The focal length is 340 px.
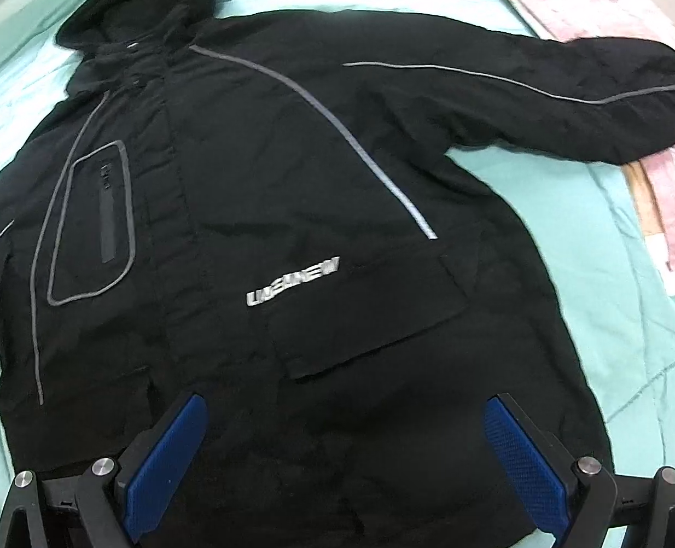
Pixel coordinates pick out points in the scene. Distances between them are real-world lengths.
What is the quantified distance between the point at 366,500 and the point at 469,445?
8.1 cm

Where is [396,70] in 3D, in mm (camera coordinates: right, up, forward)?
(55, 198, 281)

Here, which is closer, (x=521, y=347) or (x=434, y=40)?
(x=521, y=347)

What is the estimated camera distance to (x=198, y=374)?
0.216m

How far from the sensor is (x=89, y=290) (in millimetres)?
232

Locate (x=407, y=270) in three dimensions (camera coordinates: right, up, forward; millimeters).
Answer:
(49, 2, 237)

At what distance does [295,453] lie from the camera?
0.202 meters

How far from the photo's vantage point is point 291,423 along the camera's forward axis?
208 millimetres

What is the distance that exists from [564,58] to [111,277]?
0.549 meters

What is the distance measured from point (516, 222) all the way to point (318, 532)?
0.908 feet

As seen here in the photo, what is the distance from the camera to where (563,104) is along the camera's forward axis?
0.274 metres

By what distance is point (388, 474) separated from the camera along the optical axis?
0.647ft

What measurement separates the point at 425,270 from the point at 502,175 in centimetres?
12.7

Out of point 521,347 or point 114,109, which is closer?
point 521,347

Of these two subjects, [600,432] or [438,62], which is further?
[438,62]

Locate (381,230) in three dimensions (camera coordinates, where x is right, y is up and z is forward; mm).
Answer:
(32, 32, 248)

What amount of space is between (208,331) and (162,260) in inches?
2.81

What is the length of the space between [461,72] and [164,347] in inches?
14.40

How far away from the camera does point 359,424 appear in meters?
0.207

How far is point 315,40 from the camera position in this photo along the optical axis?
0.988 ft

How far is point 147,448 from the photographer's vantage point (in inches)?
2.87
